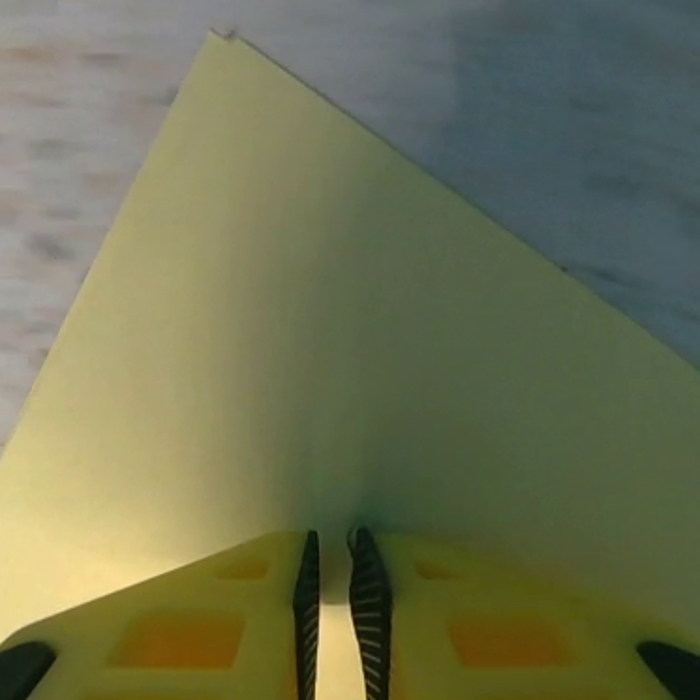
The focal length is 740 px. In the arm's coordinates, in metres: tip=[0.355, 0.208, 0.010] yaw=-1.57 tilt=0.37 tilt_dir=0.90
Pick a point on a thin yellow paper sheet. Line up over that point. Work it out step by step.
Thin yellow paper sheet: pixel (304, 340)
Where the gripper would land: (344, 564)
Error right in the picture ≈ -0.004 m
Error up in the picture ≈ 0.030 m
Picture right, in the arm's axes = (cos(yaw), sin(yaw)) = (cos(-1.57), sin(-1.57)) = (0.001, -1.000)
Picture up, in the arm's axes = (-sin(yaw), cos(yaw)) = (1.000, 0.001)
Move = error right × picture right + error up × picture up = -0.004 × (0.001, -1.000) + 0.030 × (1.000, 0.001) = (0.030, 0.004) m
Target = tip + move = (0.355, 0.208) + (0.030, 0.004) = (0.385, 0.212) m
Length of the move = √(0.030² + 0.004²) = 0.030 m
Lined up before moving (within 0.02 m)? 0.030 ≥ 0.02, so no
